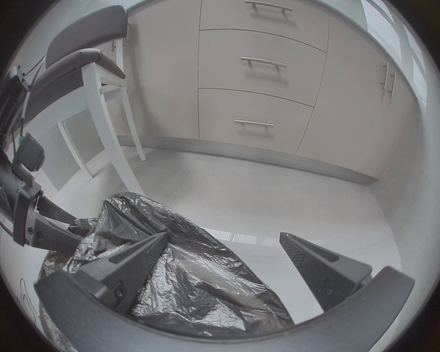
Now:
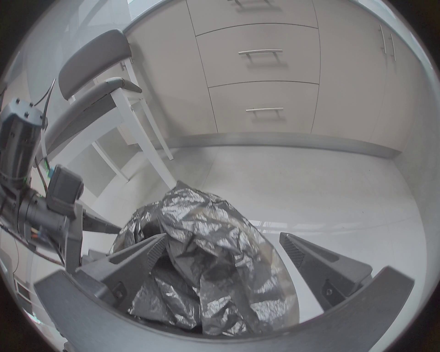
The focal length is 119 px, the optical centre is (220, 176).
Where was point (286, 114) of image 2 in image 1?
[275, 132]
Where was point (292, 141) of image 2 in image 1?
[275, 159]
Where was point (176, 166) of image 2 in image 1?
[147, 169]
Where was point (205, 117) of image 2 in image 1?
[188, 120]
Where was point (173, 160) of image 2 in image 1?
[145, 161]
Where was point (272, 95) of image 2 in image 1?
[265, 109]
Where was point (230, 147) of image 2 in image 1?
[210, 157]
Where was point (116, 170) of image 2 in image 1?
[81, 163]
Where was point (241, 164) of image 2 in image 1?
[220, 177]
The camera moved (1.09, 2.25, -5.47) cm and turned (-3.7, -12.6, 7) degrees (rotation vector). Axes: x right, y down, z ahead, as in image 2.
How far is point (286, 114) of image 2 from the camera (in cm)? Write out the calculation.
Match in image 1: (275, 132)
Lens distortion: too large to triangulate
Depth ≈ 43.2 cm
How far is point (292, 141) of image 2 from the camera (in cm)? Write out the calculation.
Match in image 1: (275, 159)
Lens distortion: too large to triangulate
Depth ≈ 55.8 cm
